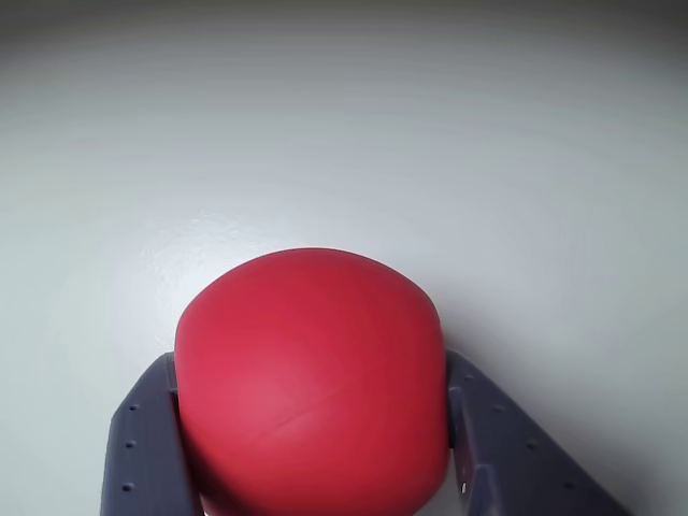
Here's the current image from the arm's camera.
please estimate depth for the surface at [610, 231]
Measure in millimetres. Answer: That's 206mm.
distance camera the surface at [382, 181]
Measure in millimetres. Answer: Its depth is about 208mm.
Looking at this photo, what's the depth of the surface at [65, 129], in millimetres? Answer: About 211mm from the camera.
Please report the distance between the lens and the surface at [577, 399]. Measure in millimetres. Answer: Roughly 192mm.
